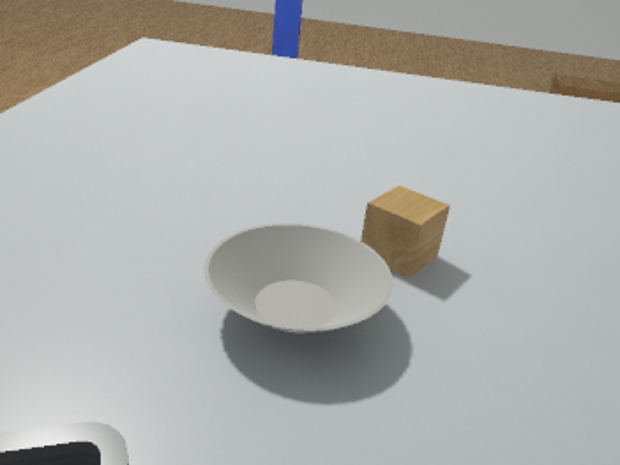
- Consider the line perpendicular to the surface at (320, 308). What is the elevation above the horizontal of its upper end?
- 90°
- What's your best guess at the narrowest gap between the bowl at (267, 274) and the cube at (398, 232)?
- 3 cm
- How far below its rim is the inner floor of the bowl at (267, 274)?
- 2 cm
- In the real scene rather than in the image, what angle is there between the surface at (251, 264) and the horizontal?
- 41°
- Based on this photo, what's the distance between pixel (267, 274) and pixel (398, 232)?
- 8 cm
